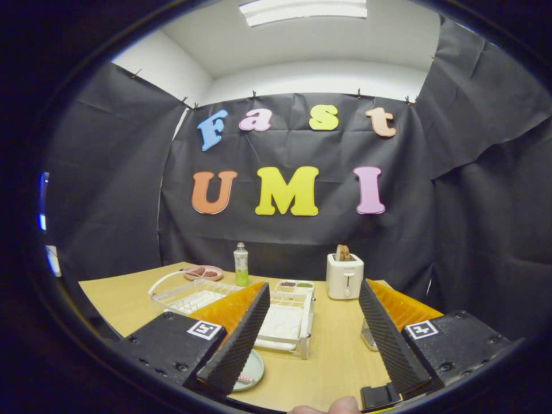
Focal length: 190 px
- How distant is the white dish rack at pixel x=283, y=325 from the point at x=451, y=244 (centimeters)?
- 86.0 centimeters
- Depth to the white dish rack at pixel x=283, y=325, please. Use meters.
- 0.372 meters
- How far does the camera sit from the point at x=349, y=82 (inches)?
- 41.3 inches
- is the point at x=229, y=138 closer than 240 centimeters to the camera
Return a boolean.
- true
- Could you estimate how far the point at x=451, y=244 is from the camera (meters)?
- 0.567 meters
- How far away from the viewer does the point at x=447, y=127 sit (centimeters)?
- 53.3 centimeters
